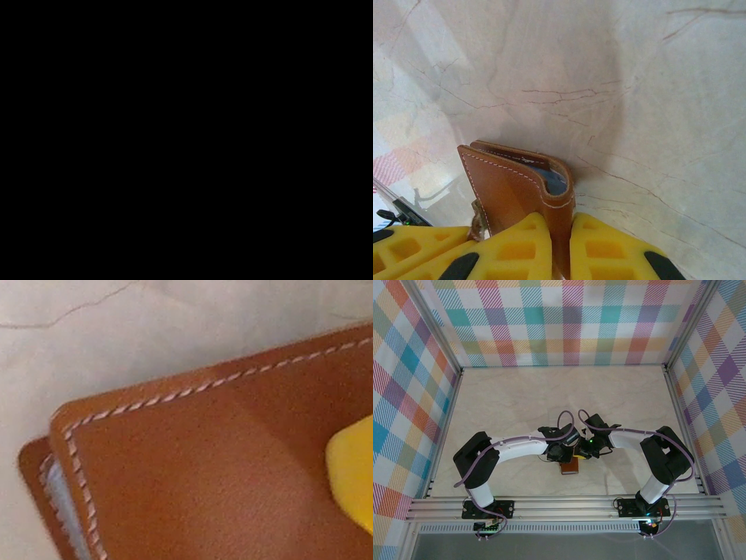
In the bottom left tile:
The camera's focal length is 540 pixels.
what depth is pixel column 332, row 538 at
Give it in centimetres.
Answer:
Approximately 10.2 cm.
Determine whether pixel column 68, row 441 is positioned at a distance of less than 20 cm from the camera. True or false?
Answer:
True.
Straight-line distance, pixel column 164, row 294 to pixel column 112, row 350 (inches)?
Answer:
Approximately 0.6 in.
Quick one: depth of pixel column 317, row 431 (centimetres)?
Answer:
Approximately 10.0 cm.
